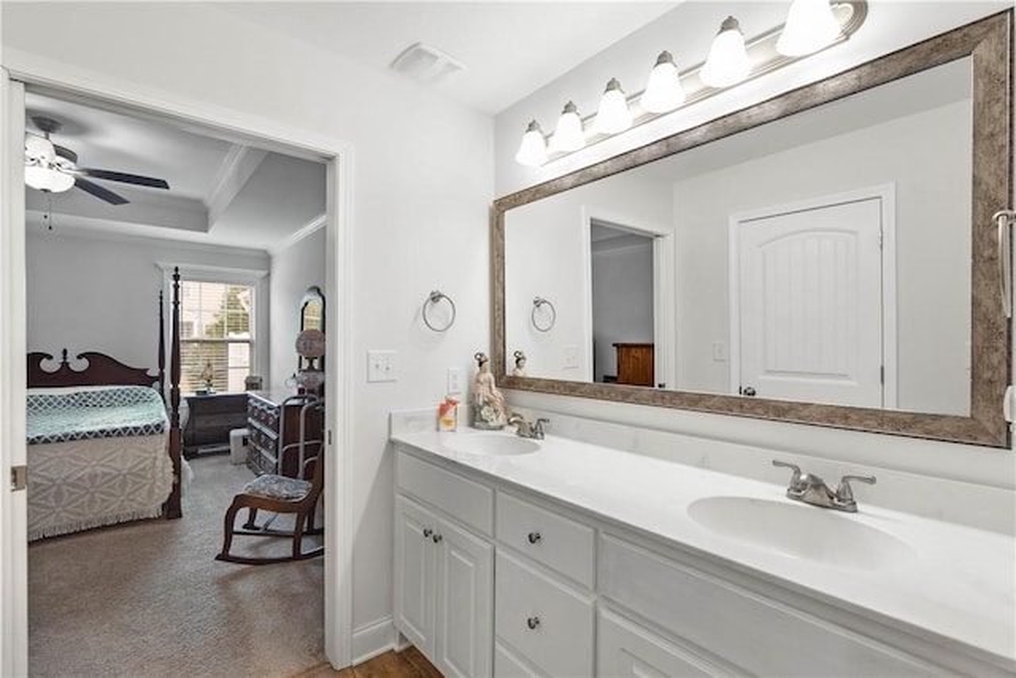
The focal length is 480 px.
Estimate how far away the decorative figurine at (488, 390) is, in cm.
219.9
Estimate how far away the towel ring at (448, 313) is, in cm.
217.0
